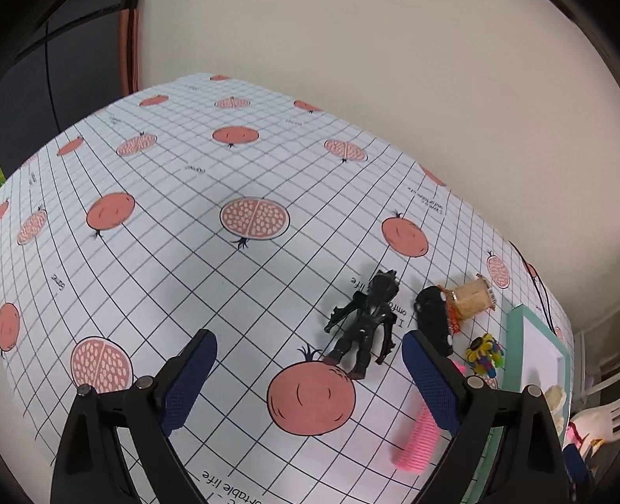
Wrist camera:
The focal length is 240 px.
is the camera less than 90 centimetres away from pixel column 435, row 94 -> Yes.
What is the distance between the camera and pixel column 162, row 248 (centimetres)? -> ~19.9 centimetres.
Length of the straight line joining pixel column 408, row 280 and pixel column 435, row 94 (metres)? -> ~0.374 metres.
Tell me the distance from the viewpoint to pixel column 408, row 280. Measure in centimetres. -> ~24.6 centimetres.
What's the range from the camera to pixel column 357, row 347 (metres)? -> ~0.191 metres.
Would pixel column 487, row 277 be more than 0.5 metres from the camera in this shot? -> No.
